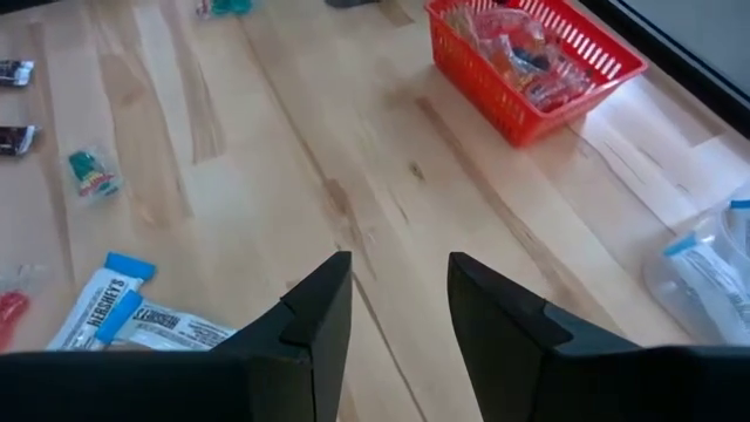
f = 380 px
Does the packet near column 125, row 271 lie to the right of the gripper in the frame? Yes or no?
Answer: no
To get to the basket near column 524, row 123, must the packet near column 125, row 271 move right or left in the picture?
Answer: right
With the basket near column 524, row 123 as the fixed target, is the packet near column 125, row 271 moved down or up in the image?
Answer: up
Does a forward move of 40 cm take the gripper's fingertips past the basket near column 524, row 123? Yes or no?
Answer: yes
